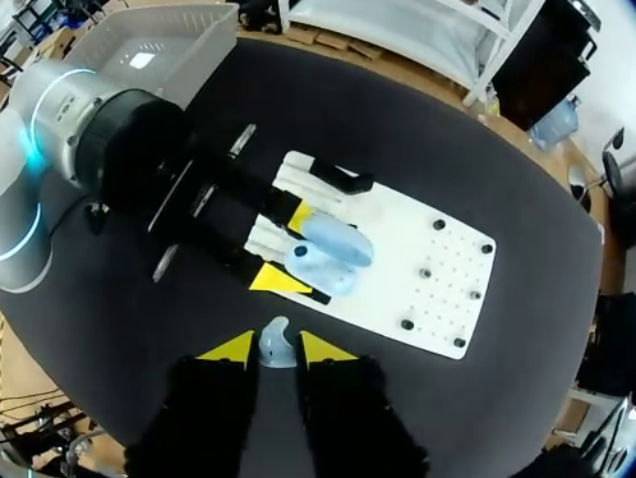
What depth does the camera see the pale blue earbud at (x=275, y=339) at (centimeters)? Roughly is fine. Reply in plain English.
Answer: The pale blue earbud at (x=275, y=339) lies at roughly 10 centimeters from the camera.
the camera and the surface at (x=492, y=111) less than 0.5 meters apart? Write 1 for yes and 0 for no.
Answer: 0
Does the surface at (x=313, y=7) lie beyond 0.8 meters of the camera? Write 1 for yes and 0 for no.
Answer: 1
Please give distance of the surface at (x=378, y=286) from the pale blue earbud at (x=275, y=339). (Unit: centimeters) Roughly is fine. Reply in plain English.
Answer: The Euclidean distance from the surface at (x=378, y=286) to the pale blue earbud at (x=275, y=339) measures 21 centimeters.
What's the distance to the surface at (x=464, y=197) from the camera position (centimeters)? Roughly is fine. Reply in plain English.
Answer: The surface at (x=464, y=197) lies at roughly 32 centimeters from the camera.
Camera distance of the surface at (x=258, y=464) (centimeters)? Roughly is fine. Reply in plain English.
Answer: Looking through the camera, the surface at (x=258, y=464) is about 25 centimeters away.
